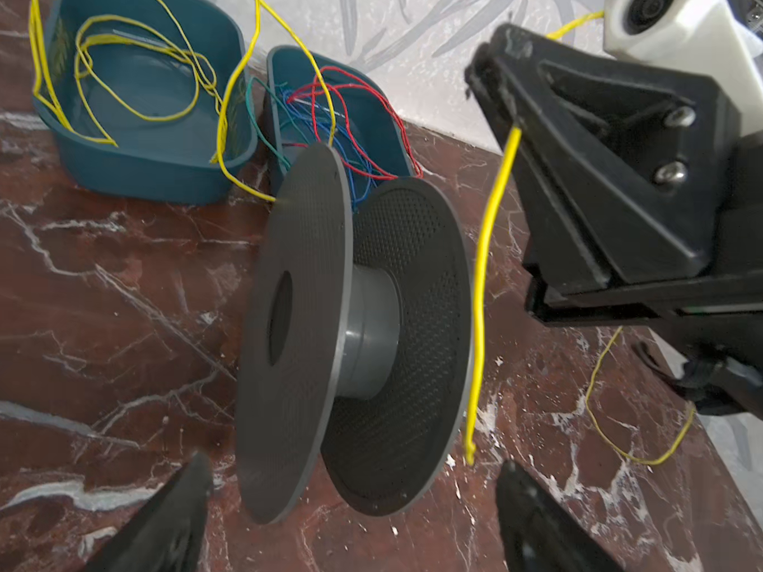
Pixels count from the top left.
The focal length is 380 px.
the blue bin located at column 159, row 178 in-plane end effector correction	Left: 154 mm, up: 11 mm.
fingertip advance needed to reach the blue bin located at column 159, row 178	249 mm.
